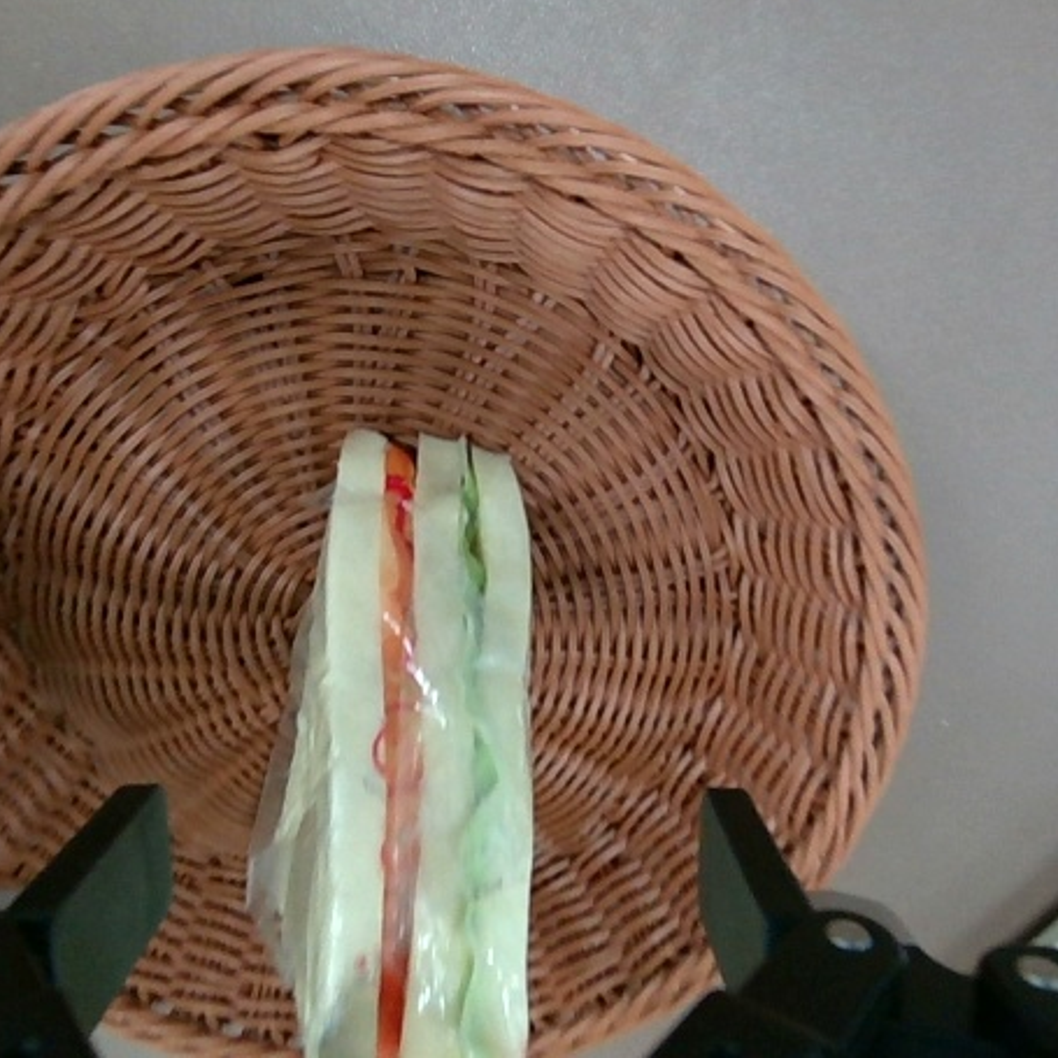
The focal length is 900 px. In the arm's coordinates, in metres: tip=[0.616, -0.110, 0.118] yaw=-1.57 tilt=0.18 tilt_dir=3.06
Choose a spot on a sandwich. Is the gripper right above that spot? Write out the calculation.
Sandwich: at (398, 805)
Spot straight below the gripper: (457, 666)
Offset right in the picture ≈ -0.012 m
Offset up in the picture ≈ -0.020 m
Picture right, in the arm's axes = (cos(yaw), sin(yaw)) = (cos(-1.57), sin(-1.57)) = (0.001, -1.000)
Picture up, in the arm's axes = (-sin(yaw), cos(yaw)) = (1.000, 0.001)
Move = offset right * picture right + offset up * picture up = -0.012 * (0.001, -1.000) + (-0.020) * (1.000, 0.001) = (-0.020, 0.012) m
Goal = tip + move = (0.616, -0.110) + (-0.020, 0.012) = (0.596, -0.098) m
Length of the move = sqrt((-0.020)^2 + 0.012^2) = 0.023 m
Lined up (within 0.02 m)? 0.023 >= 0.02, so no
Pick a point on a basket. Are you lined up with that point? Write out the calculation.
Basket: at (59, 405)
Spot straight below the gripper: (457, 666)
Offset right in the picture ≈ -0.114 m
Offset up in the picture ≈ 0.048 m
Picture right, in the arm's axes = (cos(yaw), sin(yaw)) = (cos(-1.57), sin(-1.57)) = (0.001, -1.000)
Picture up, in the arm's axes = (-sin(yaw), cos(yaw)) = (1.000, 0.001)
Move = offset right * picture right + offset up * picture up = -0.114 * (0.001, -1.000) + 0.048 * (1.000, 0.001) = (0.048, 0.114) m
Goal = tip + move = (0.616, -0.110) + (0.048, 0.114) = (0.664, 0.004) m
Length of the move = sqrt(0.048^2 + 0.114^2) = 0.124 m
Lined up (within 0.02 m)? 0.124 >= 0.02, so no
